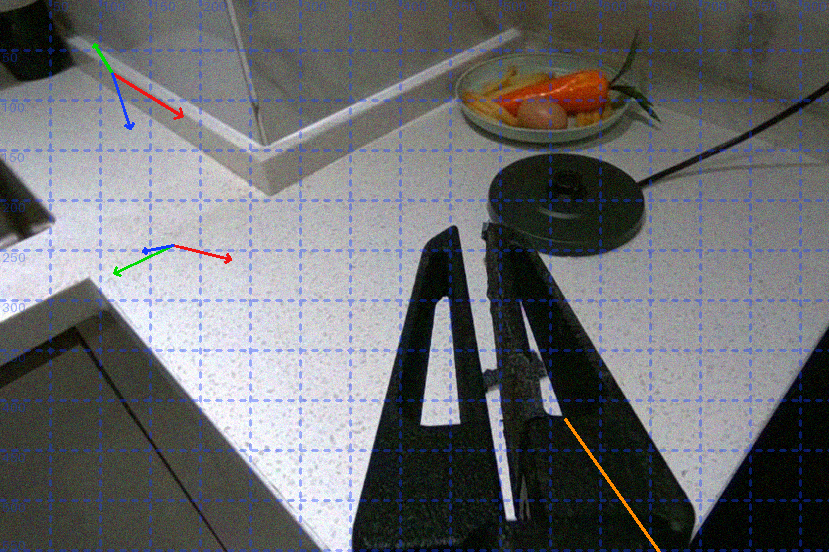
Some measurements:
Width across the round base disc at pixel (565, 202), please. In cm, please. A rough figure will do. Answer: Close to 14 centimetres.
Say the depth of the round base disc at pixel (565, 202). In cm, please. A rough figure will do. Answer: It's roughly 53 centimetres from the lens.
